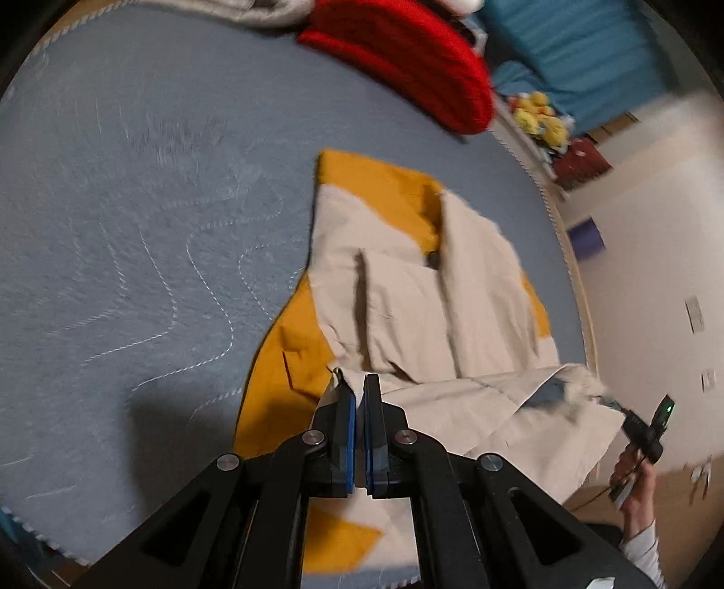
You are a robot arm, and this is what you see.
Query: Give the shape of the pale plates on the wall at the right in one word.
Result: Rectangular
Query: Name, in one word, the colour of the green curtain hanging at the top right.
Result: Blue
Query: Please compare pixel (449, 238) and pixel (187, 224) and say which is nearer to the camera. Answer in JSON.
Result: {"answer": "pixel (187, 224)"}
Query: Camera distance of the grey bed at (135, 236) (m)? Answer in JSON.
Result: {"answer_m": 0.177}
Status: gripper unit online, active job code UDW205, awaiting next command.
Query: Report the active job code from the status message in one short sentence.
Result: The active job code is UDW205.
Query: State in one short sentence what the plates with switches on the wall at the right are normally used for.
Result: They are normally used to turn lights or other electrical devices on and off.
